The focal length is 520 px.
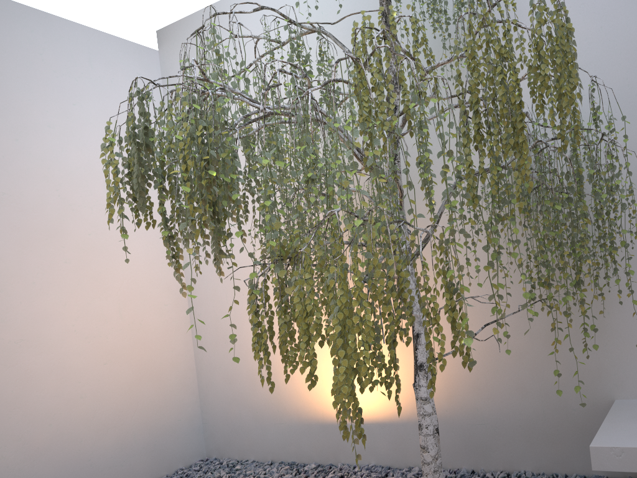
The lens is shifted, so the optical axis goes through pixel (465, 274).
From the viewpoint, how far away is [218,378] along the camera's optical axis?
4.02 m

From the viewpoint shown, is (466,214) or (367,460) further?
(367,460)

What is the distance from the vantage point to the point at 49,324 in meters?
3.25

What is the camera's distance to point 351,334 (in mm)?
1447

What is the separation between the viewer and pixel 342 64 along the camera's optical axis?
11.1ft

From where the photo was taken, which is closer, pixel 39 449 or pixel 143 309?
pixel 39 449

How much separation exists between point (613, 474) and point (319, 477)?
71.8 inches

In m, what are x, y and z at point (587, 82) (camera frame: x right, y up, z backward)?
(0.62, 1.01, -2.75)

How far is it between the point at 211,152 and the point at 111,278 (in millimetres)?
2432

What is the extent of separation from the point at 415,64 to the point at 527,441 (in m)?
2.12

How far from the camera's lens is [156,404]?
3.80 meters

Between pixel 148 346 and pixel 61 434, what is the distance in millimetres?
752

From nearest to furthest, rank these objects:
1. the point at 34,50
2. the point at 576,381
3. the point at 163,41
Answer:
1. the point at 576,381
2. the point at 34,50
3. the point at 163,41

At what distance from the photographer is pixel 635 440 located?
2.15 metres

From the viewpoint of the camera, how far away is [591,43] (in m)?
2.73

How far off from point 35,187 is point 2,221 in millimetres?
297

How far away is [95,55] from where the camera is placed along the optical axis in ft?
12.0

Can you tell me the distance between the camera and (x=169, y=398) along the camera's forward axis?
12.8 ft

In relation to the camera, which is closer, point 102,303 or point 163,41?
point 102,303

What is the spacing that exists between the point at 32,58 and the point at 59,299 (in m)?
1.54

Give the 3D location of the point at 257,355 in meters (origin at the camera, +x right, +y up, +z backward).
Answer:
(-0.74, -0.29, -1.86)

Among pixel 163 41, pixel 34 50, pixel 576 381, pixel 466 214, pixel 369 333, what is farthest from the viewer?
pixel 163 41

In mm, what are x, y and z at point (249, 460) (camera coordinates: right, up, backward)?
(-1598, -1398, -3923)
